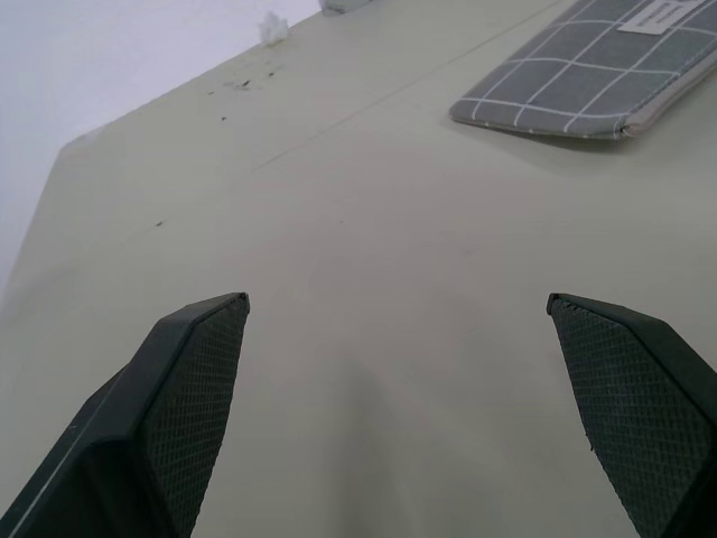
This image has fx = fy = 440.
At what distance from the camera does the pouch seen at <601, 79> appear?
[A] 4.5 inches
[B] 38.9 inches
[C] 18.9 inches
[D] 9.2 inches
[D]
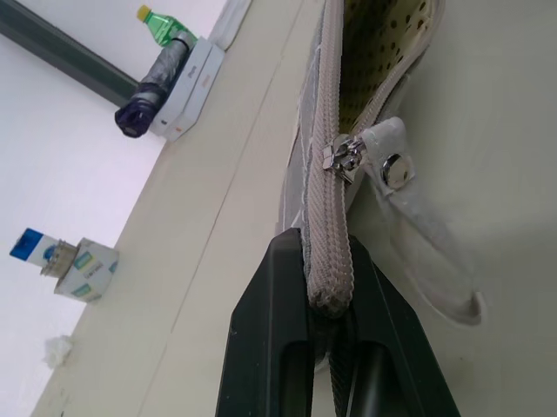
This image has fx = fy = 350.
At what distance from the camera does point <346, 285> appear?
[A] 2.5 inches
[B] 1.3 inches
[A]
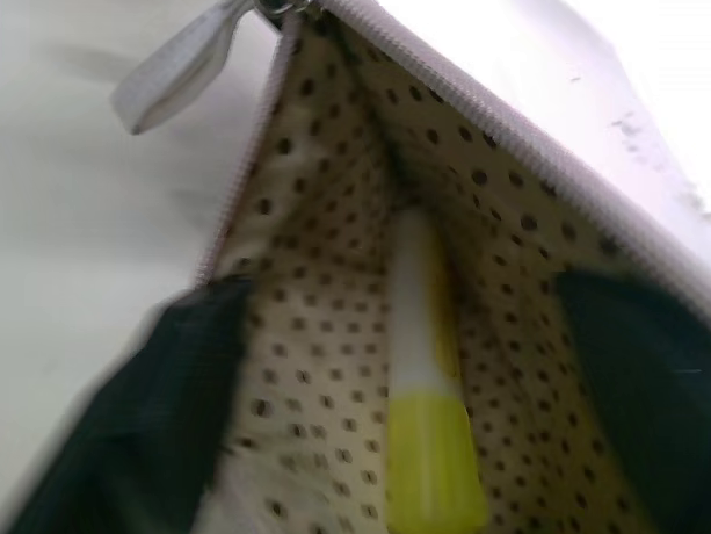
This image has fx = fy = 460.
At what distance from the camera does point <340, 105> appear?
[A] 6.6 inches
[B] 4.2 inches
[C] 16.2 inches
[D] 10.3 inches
[B]
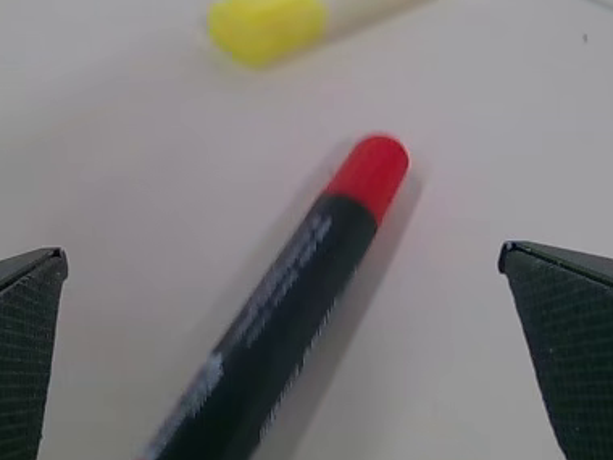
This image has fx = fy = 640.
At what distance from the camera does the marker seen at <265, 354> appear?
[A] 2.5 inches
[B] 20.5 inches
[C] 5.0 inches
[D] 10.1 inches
[C]
